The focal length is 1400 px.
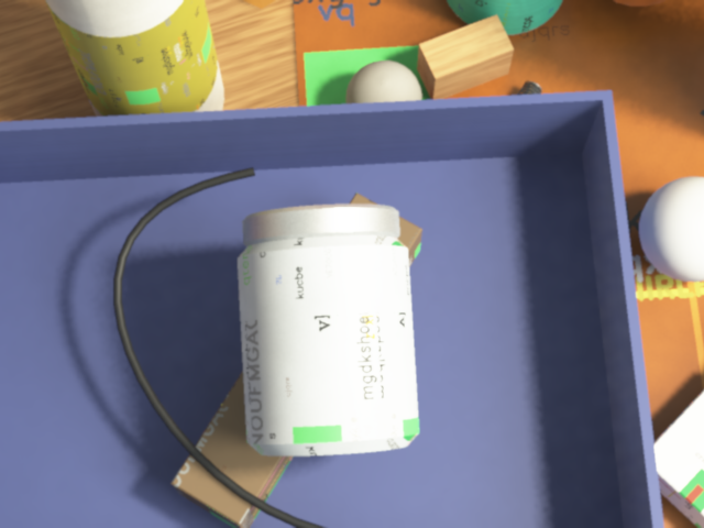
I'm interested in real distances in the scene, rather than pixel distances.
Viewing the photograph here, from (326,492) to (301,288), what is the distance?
0.482 feet

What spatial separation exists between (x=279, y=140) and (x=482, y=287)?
138 millimetres

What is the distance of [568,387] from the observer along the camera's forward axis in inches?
29.72

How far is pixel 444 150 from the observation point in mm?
782

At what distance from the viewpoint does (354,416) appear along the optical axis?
2.088 feet

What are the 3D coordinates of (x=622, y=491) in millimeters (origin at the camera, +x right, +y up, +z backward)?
(141, -118, -730)

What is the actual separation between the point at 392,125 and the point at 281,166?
0.079 metres

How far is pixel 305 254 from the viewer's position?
641 millimetres

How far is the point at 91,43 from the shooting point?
2.202ft

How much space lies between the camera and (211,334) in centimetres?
76.5

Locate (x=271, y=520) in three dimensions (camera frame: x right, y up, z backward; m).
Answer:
(-0.043, -0.135, -0.734)

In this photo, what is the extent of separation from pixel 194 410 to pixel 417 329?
0.129 meters

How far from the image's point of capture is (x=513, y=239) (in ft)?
2.564

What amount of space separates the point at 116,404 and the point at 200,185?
0.129 metres

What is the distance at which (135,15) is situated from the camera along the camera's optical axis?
0.646 metres

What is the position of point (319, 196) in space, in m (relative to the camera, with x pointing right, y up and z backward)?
(-0.018, 0.038, -0.790)

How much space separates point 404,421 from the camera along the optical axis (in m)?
0.652

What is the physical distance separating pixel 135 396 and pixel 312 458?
0.102 meters
